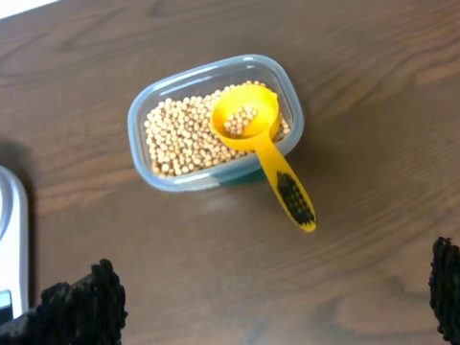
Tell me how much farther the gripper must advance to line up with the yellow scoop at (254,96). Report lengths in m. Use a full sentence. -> The forward offset of the yellow scoop at (254,96) from the gripper's fingertips along the tool axis is 0.234 m.
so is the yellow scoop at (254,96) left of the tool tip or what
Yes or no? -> Yes
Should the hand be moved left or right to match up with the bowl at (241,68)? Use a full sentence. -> Compared with the jaws, the bowl at (241,68) is off to the left.
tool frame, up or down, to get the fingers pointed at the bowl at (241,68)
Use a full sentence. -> For pointing at the bowl at (241,68), the required vertical shift in the gripper's frame is up.
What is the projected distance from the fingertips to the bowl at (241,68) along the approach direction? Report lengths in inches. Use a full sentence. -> Counting only the direction the gripper points, the bowl at (241,68) is ahead of the jaw tips by 10.0 in.
